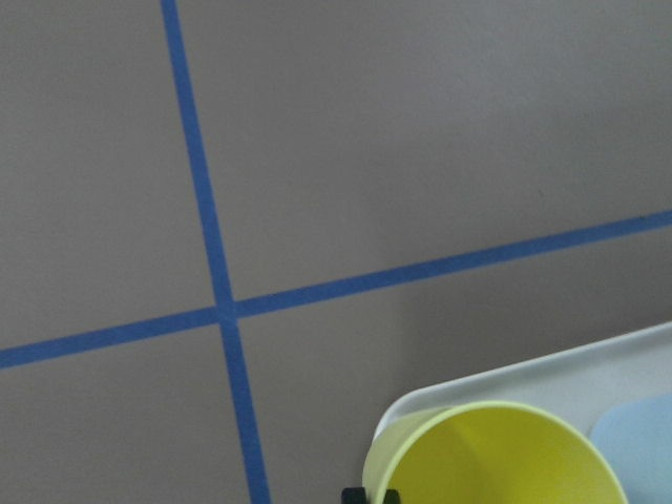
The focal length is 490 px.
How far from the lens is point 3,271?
0.877ft

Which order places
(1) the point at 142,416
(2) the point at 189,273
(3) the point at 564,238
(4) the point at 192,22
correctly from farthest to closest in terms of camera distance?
(4) the point at 192,22
(3) the point at 564,238
(2) the point at 189,273
(1) the point at 142,416

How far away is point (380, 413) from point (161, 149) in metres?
0.201

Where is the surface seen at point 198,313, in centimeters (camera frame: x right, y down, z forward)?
(-7.6, 3.2, 26.9)

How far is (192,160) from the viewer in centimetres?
29.6

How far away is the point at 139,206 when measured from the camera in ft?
0.934

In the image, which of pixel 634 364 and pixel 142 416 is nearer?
pixel 142 416

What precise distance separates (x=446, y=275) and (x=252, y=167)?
0.439 ft

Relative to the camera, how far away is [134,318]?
0.266 m

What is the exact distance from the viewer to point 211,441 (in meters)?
0.251

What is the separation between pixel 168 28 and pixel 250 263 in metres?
0.171

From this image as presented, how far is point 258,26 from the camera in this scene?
32.9cm

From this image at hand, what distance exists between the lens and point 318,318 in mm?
274

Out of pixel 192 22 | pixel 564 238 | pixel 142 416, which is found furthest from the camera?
pixel 192 22

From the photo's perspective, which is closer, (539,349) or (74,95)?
(539,349)

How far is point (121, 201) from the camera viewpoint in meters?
0.285

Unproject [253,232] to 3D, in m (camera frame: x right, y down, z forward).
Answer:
(-0.049, -0.013, 0.286)

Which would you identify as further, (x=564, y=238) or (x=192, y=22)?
(x=192, y=22)

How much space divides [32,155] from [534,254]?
0.306 m

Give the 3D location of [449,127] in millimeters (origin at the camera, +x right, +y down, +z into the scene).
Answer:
(74, -83, 318)

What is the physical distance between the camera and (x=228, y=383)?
0.260m

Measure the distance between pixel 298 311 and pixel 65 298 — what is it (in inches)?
5.00

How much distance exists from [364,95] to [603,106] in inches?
6.47
